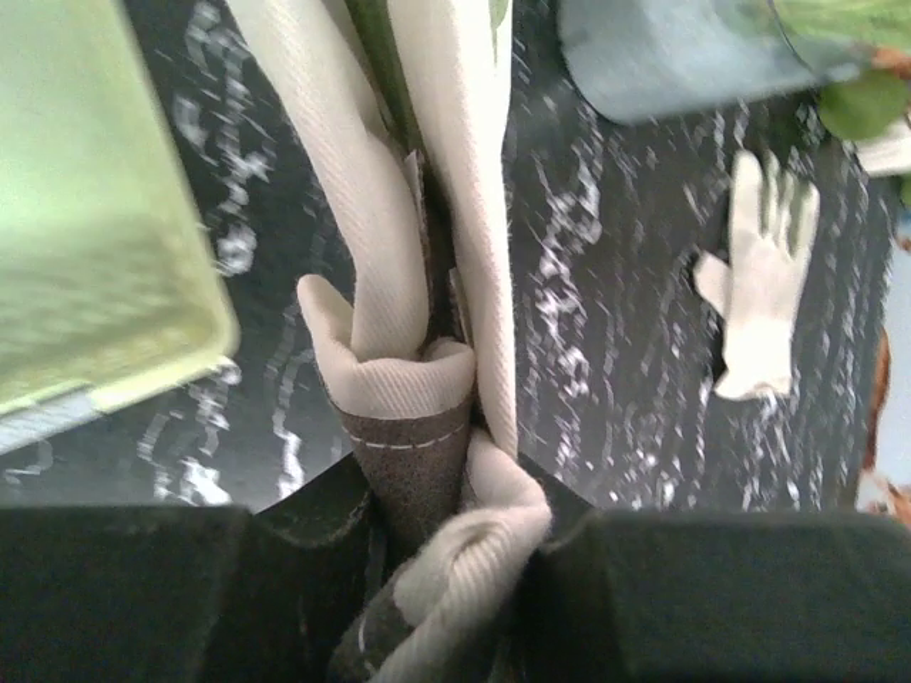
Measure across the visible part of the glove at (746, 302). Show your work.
Real size ≈ 26.0 cm
Endpoints: (731, 399), (771, 155)
Apparent size = √((771 - 731)² + (399 - 155)²) = 247 px
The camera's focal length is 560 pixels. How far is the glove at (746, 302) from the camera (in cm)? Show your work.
Depth = focal length × real size / apparent size = 560 × 26.0 / 247 = 58.9 cm
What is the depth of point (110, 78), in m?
0.291
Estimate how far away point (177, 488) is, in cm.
33.2
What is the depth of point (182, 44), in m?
0.306
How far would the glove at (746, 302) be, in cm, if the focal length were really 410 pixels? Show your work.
Depth = focal length × real size / apparent size = 410 × 26.0 / 247 = 43.2 cm
